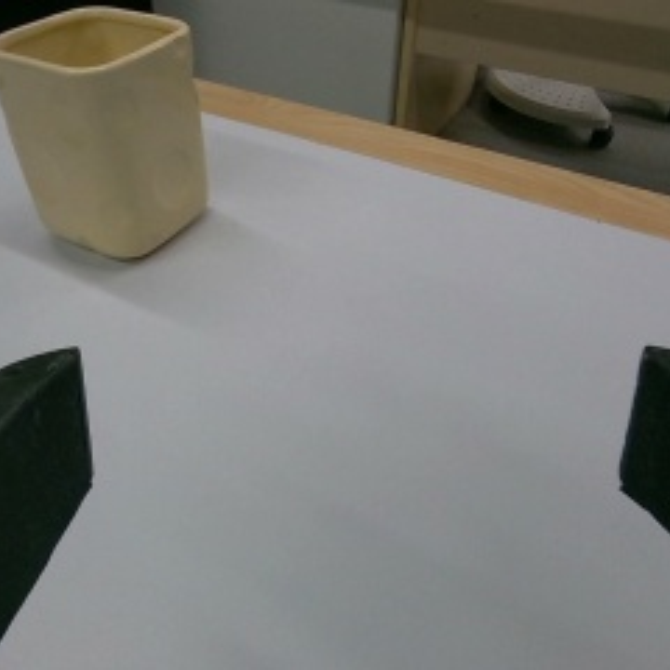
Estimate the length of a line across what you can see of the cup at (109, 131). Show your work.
True size ≈ 9.8 cm
Endpoints: (19, 162), (197, 103)
Size in pixels = √((197 - 19)² + (162 - 103)²) = 188 px
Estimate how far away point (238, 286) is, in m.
0.325
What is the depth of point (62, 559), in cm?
21.2
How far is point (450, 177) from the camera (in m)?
0.437
